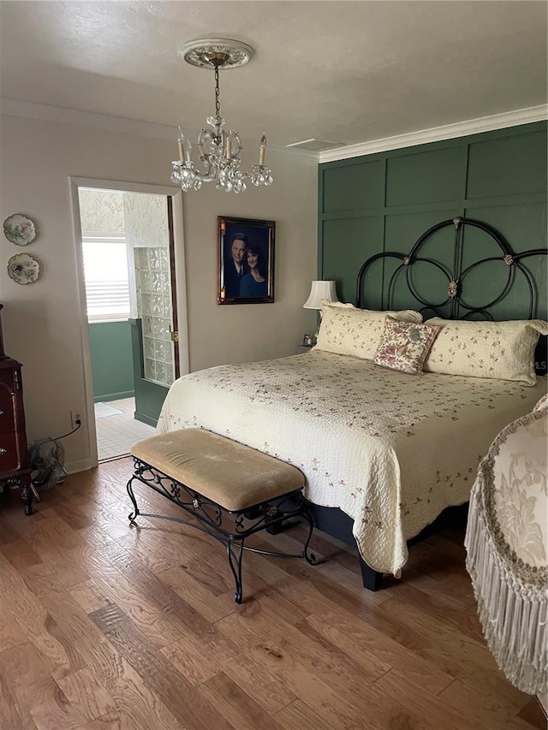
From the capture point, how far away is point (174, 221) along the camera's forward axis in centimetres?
422

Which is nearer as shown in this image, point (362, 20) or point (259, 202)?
point (362, 20)

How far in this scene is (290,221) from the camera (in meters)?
4.95

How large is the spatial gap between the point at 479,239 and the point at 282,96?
1.78m

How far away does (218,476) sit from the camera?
2.57m

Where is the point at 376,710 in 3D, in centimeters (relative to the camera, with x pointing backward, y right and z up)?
(-184, 35, -118)

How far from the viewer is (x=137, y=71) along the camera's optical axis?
2832mm

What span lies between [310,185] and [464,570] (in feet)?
11.9

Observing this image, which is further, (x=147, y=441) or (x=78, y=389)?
(x=78, y=389)

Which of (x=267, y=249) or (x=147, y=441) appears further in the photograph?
(x=267, y=249)

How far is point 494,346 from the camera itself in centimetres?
349

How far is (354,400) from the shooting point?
9.70ft

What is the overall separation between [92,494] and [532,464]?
2935mm

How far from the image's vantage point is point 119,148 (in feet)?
12.6

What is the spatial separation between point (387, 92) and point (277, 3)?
1279mm

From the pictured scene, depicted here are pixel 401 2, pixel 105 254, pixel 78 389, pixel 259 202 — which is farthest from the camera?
pixel 105 254

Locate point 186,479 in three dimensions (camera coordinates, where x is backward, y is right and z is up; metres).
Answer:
(-2.66, -0.43, -0.57)

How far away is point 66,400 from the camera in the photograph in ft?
12.6

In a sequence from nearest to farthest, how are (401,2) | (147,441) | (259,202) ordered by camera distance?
(401,2)
(147,441)
(259,202)

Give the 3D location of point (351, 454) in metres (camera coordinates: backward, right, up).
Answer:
(-2.49, 0.36, -0.41)

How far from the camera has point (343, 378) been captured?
3.50 metres

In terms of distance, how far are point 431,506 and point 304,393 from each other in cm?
96

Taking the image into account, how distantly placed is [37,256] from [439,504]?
2907mm
